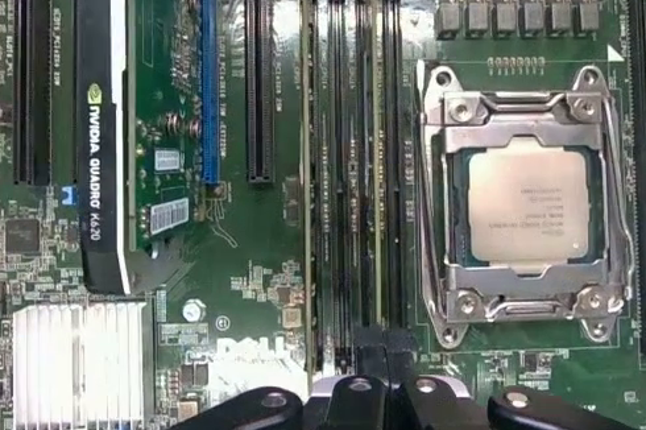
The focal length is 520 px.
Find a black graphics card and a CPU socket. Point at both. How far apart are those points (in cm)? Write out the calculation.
Black graphics card: pixel (100, 90), depth: about 12.2 cm
CPU socket: pixel (525, 207), depth: about 18.7 cm
Offset across the image: about 12.6 cm
Depth offset = 18.7 - 12.2 = 6.5 cm
Distance = sqrt(offset across the image^2 + depth offset^2) = sqrt(12.6^2 + 6.5^2) = 14.2 cm
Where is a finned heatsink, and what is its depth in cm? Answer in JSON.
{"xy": [74, 352], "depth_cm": 17.7}
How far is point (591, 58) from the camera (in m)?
0.196
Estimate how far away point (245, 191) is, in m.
0.191
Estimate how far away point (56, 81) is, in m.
0.189
